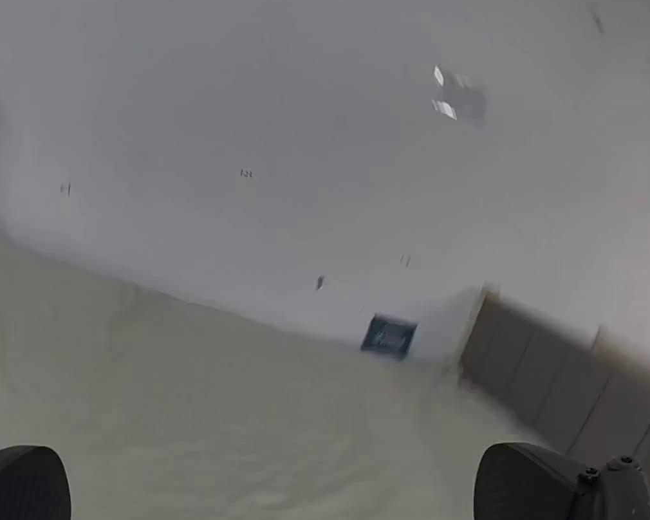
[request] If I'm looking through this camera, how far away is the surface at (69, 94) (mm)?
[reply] 1001 millimeters.
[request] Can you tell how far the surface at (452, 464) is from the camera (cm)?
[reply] 63.5 centimeters.
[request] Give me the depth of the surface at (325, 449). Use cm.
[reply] 57.8 centimeters.
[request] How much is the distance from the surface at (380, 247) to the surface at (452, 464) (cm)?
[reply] 77.7 centimeters.
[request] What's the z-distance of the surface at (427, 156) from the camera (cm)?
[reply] 124.9 centimeters.
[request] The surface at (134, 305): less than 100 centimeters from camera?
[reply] Yes.
